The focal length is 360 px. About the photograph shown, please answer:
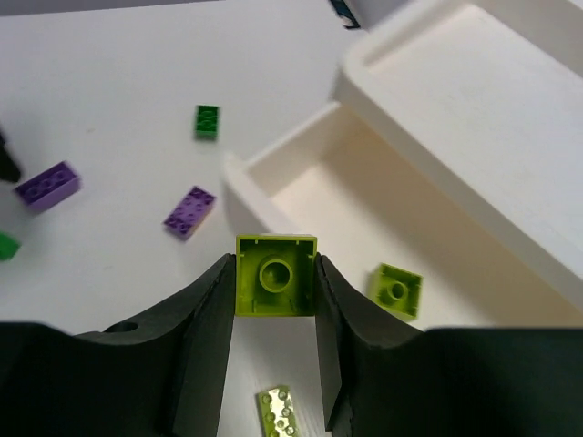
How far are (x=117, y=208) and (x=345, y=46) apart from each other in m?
0.473

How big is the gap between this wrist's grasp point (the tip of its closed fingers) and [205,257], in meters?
0.292

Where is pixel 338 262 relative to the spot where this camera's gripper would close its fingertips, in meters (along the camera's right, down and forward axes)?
(0.042, 0.013, 0.122)

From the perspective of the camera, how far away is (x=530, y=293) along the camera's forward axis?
26.4 centimetres

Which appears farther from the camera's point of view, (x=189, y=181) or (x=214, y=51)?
(x=214, y=51)

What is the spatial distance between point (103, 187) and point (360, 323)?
1.472ft

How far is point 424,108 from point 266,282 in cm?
17.9

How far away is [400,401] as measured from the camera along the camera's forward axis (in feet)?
0.151

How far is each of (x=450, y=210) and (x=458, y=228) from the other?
15mm

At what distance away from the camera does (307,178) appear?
0.299m

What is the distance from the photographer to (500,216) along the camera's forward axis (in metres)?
0.207

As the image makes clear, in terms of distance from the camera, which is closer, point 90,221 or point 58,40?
point 90,221

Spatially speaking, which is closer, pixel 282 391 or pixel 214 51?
pixel 282 391

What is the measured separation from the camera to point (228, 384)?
1.206 feet

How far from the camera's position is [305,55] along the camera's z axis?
0.606 metres

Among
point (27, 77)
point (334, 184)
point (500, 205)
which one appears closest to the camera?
point (500, 205)

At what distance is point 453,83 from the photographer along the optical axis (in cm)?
26.3

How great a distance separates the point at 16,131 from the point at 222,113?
26.8 centimetres

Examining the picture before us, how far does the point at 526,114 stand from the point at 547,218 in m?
0.088

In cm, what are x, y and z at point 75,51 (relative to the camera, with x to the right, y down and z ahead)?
(-32.8, -26.1, 53.4)

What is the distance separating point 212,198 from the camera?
43.8 cm

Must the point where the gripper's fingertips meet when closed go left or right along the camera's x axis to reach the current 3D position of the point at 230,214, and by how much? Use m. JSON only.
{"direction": "left", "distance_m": 0.037}

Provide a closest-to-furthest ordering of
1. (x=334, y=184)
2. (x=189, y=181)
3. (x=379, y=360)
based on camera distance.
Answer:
(x=379, y=360) < (x=334, y=184) < (x=189, y=181)

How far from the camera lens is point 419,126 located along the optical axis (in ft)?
0.735

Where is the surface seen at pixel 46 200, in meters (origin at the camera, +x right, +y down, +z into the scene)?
(-0.285, -0.027, 0.410)

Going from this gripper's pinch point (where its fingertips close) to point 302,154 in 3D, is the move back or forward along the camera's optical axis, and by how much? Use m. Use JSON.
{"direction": "forward", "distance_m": 0.117}

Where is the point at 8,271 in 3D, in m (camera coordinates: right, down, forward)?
(-0.308, 0.052, 0.384)
